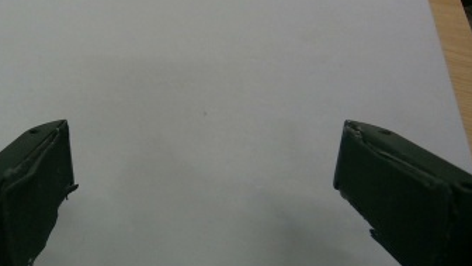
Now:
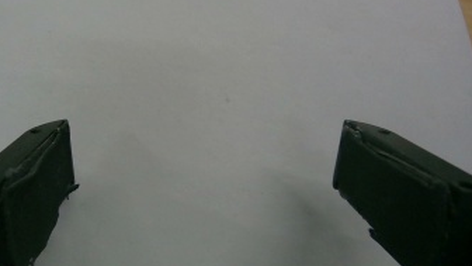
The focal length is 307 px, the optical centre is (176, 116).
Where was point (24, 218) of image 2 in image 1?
on the gripper
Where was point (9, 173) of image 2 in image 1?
on the gripper
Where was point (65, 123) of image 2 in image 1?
on the gripper
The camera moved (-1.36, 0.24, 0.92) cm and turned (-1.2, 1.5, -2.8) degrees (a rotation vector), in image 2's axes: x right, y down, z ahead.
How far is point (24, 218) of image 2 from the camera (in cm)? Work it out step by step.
In image 1: it moves with the camera, so can't triangulate
Depth by eye ~ 6.5 cm
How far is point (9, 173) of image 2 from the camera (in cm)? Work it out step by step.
In image 1: it moves with the camera, so can't triangulate
Depth by eye ~ 6.3 cm
